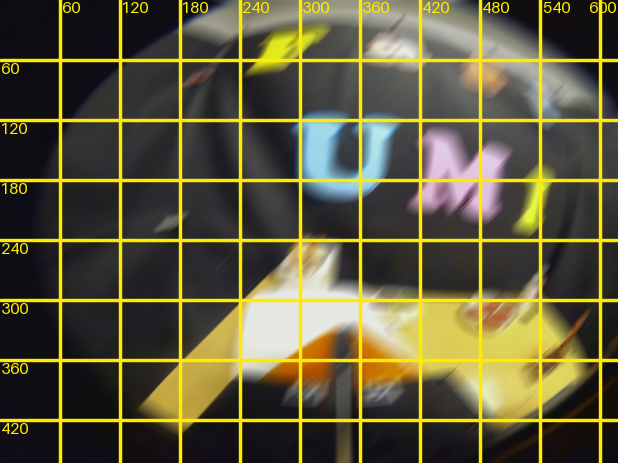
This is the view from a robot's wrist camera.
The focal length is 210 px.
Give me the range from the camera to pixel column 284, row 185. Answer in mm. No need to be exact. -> 702 mm
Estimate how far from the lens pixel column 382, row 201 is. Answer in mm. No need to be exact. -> 629 mm
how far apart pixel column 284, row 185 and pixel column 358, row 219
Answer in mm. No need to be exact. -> 287 mm
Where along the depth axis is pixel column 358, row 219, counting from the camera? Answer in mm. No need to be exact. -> 667 mm
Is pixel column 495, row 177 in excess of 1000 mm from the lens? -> no
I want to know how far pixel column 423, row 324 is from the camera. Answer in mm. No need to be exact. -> 476 mm
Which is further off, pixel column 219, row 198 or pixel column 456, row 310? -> pixel column 219, row 198
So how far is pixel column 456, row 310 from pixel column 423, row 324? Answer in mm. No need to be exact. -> 159 mm
